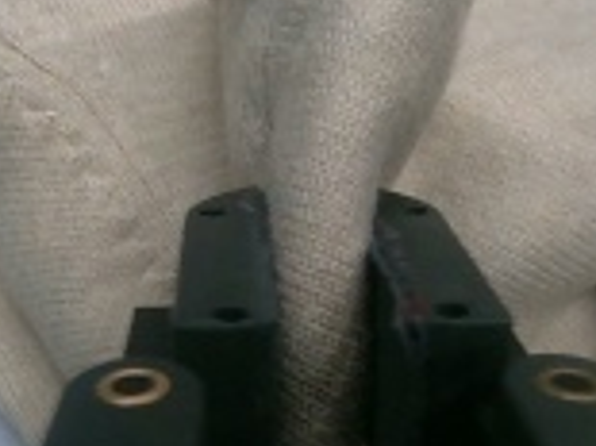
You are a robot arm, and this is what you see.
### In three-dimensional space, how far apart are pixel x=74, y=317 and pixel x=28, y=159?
~2.2 cm

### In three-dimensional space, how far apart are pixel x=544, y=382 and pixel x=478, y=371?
~0.6 cm

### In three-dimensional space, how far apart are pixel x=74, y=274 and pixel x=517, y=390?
~5.6 cm

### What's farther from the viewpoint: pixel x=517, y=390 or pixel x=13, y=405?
pixel x=13, y=405

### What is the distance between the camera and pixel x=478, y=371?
~8.0 cm

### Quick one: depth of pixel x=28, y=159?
~10.8 cm

